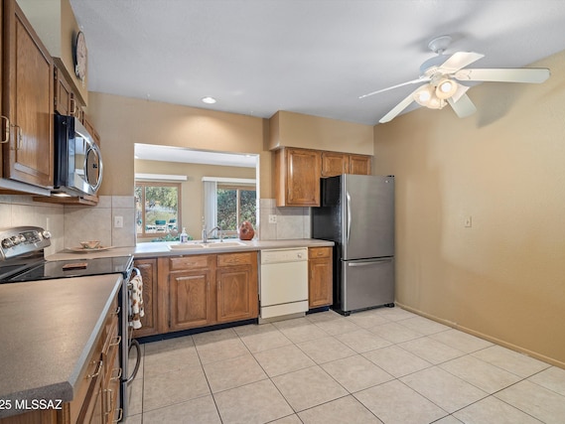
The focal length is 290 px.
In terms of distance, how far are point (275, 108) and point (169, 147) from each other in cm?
131

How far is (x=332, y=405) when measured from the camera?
1.81 metres

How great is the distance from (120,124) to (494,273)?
402 cm

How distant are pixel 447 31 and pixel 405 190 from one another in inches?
76.0

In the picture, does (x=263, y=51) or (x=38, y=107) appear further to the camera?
(x=263, y=51)

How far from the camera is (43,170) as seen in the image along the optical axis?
4.61 ft

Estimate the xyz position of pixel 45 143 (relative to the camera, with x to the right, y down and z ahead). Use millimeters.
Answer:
(-1147, -332, 1434)

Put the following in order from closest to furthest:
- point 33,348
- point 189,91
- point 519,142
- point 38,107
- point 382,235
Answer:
point 33,348
point 38,107
point 519,142
point 189,91
point 382,235

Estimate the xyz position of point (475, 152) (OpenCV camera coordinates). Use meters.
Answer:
(1.91, -0.59, 2.78)

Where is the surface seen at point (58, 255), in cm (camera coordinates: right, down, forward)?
(-186, 36, 246)

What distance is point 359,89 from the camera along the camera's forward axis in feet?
9.57

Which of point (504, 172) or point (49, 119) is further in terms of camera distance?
point (504, 172)

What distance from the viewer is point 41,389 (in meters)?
0.61

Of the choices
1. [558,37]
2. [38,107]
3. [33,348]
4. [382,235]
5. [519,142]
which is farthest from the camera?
[382,235]

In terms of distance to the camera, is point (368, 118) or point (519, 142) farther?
point (368, 118)

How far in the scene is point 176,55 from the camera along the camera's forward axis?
2327 mm

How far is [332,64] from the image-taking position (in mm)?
2423

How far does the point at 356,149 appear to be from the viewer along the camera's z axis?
399 centimetres

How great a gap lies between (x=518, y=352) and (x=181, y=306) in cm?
308

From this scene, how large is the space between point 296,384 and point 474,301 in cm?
198

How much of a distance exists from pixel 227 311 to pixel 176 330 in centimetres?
51

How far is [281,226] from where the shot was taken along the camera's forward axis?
3.88 metres

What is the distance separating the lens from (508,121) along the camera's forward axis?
8.20 ft
